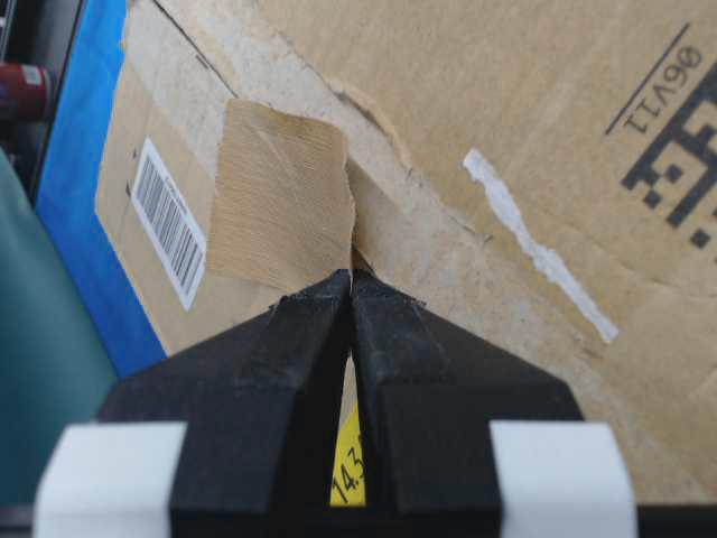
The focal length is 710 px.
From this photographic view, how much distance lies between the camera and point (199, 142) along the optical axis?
0.754 feet

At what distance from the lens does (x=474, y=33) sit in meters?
0.14

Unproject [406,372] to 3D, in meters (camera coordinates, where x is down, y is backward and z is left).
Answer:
(0.012, -0.081, -0.007)

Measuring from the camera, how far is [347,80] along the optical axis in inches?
6.78

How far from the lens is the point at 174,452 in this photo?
6.5cm

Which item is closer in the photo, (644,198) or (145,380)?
(145,380)

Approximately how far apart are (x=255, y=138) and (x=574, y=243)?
9.5 cm

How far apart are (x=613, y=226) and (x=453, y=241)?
0.04m

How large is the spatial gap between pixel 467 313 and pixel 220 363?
0.07 meters

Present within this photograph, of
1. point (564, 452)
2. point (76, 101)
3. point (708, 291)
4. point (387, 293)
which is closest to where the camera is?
point (564, 452)

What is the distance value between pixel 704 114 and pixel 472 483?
0.08 m

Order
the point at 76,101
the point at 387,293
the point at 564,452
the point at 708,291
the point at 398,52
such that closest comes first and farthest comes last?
the point at 564,452 < the point at 708,291 < the point at 387,293 < the point at 398,52 < the point at 76,101

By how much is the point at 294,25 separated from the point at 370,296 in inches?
3.67

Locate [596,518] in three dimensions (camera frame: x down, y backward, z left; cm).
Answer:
(2.2, -6.2, -2.2)

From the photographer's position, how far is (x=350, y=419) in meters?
0.18

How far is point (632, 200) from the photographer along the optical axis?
117 millimetres

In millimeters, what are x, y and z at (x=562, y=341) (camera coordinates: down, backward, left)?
(14, -125, -38)

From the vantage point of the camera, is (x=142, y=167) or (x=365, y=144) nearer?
(x=365, y=144)

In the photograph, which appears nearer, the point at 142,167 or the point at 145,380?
the point at 145,380

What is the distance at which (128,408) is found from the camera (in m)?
0.07

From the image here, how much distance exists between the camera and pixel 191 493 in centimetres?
6.1

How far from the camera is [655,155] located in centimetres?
11.4

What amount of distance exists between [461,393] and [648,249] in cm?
5.6
